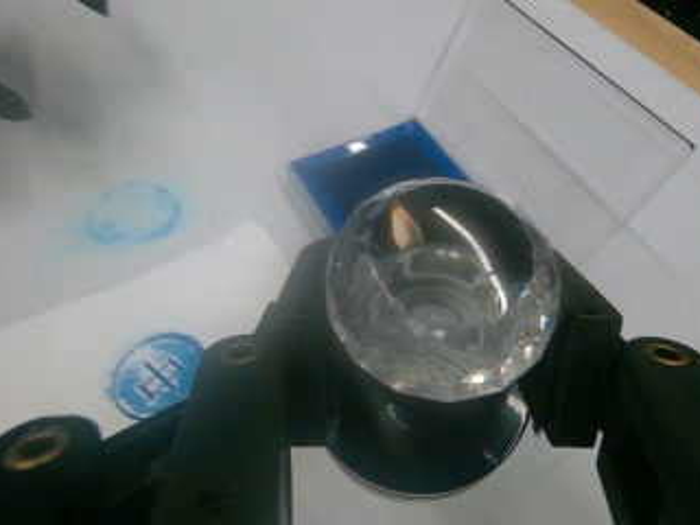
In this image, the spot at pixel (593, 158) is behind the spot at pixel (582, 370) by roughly nineteen centimetres.
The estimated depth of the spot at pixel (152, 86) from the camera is thirty-three centimetres.
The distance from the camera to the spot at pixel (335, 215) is twenty-five centimetres.
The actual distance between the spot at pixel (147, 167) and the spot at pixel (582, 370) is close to twenty-eight centimetres.
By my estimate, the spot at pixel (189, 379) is twenty-two centimetres from the camera.
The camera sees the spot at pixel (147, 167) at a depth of twenty-nine centimetres.
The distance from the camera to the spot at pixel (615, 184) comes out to twenty-six centimetres.
